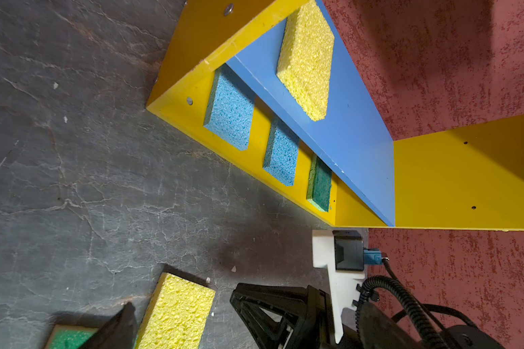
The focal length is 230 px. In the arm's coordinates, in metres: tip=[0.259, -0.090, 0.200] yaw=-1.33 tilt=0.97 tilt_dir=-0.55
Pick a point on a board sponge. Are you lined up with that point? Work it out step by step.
Board sponge: at (308, 42)
Spot straight below the gripper: (104, 265)
Offset right in the picture ≈ 0.124 m
Offset up in the picture ≈ 0.212 m
Picture right, in the arm's axes = (cos(yaw), sin(yaw)) = (cos(-1.33), sin(-1.33)) = (0.238, -0.971)
Picture up, in the arm's axes = (-sin(yaw), cos(yaw)) = (0.971, 0.238)
Move = offset right × picture right + offset up × picture up = 0.124 × (0.238, -0.971) + 0.212 × (0.971, 0.238) = (0.235, -0.070) m
Goal = tip + move = (0.259, -0.090) + (0.235, -0.070) = (0.494, -0.160) m
Length of the move = √(0.235² + (-0.070)²) = 0.245 m
Lined up (within 0.02 m)? 0.245 ≥ 0.02, so no
